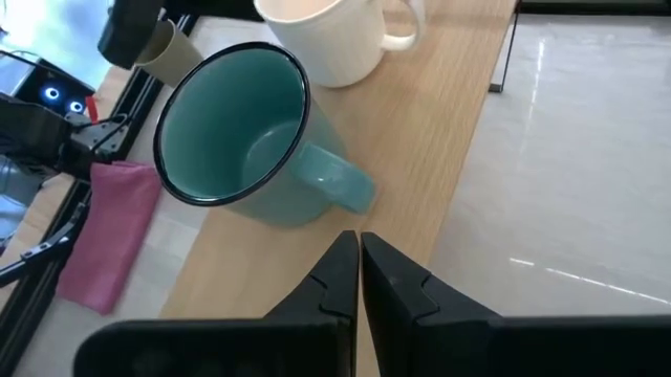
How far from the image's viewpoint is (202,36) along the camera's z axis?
0.632 meters

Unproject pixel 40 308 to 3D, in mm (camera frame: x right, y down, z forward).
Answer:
(-468, 191, 538)

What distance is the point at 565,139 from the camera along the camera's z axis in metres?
0.367

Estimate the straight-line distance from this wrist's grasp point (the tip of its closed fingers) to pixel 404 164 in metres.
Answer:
0.160

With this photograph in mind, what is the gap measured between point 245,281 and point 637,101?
1.420ft

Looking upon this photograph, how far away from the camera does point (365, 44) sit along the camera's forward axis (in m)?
0.252

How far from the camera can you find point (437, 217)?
23.8 cm

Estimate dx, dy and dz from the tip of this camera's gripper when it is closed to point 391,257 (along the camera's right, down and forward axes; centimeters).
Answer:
(0.4, -0.1, -2.4)

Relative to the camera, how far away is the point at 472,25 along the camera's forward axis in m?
0.278

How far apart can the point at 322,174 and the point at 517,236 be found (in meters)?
0.266

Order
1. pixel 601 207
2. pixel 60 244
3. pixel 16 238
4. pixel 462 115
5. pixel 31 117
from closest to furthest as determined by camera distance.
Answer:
pixel 462 115
pixel 601 207
pixel 31 117
pixel 60 244
pixel 16 238

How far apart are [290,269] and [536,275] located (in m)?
0.246

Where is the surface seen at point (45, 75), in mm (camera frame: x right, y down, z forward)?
(-1474, -575, 1723)

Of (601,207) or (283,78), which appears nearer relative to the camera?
(283,78)

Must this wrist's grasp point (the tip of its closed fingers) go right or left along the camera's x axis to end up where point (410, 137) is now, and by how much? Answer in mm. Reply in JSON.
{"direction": "right", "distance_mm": 48}

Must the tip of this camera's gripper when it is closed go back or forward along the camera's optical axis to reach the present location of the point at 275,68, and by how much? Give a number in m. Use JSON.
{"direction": "forward", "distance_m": 0.102}

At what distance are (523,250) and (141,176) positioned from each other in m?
0.540

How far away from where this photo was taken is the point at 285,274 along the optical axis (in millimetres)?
262

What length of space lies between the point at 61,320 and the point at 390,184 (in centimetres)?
57.5

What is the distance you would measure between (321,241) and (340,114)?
0.109 metres

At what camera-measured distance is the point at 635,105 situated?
1.167ft

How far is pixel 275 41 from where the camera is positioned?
1.837ft

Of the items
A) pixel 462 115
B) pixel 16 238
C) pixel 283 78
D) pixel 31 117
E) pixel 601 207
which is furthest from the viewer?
pixel 16 238

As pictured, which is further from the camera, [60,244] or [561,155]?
[60,244]

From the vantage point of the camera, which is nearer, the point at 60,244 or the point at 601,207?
the point at 601,207

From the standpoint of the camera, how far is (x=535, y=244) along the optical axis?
1.131 ft

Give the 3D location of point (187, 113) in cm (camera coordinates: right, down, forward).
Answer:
(-9.7, -4.9, 22.3)
